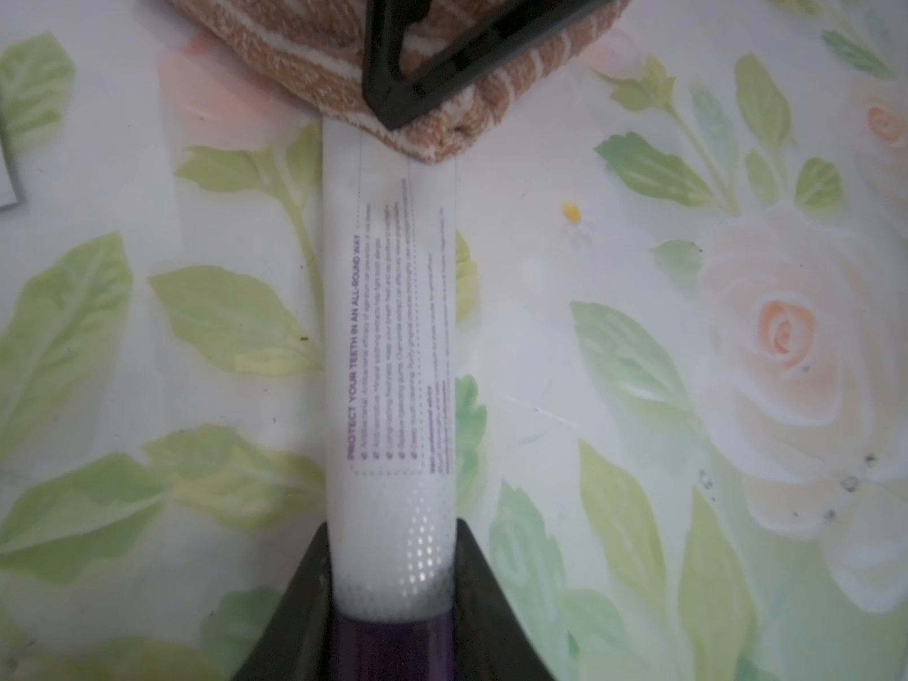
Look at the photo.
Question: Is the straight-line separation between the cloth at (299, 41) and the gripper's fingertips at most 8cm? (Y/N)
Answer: N

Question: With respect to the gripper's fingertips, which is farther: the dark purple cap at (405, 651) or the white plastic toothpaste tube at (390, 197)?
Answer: The white plastic toothpaste tube

